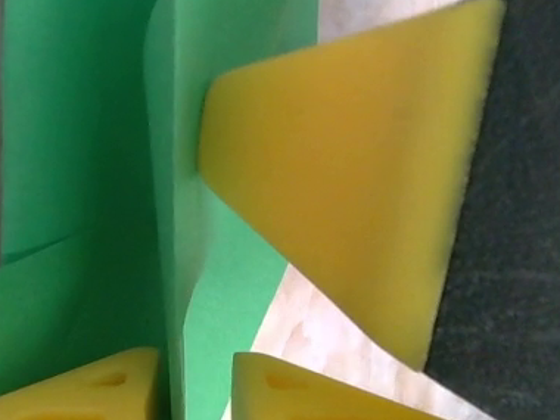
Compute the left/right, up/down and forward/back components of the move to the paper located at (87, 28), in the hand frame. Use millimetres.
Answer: That's 17mm to the left, 52mm up and 17mm forward.
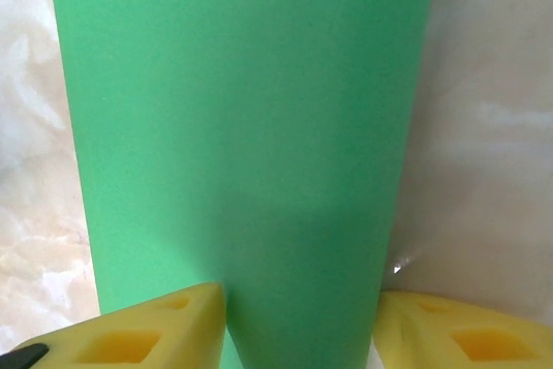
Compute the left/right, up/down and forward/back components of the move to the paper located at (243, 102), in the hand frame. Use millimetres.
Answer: That's 13mm to the left, 45mm up and 8mm forward.
